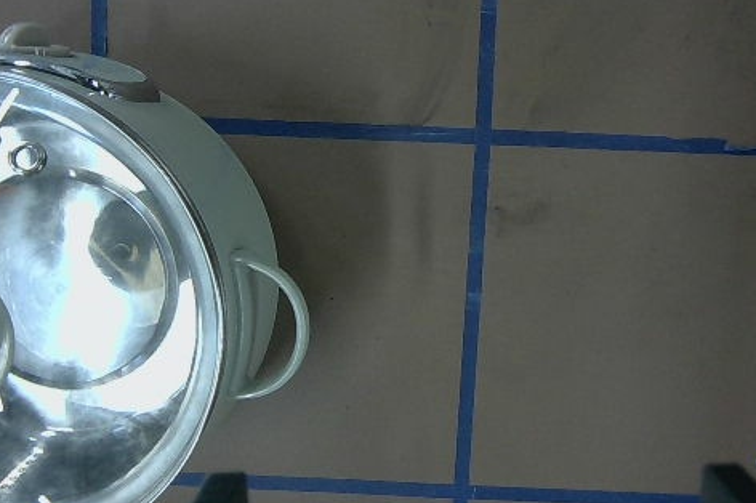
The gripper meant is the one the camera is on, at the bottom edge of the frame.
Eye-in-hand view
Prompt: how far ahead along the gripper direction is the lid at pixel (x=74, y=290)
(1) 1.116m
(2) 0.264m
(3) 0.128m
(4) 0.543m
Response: (2) 0.264m

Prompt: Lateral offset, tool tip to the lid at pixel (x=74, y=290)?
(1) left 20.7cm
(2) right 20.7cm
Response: (1) left 20.7cm

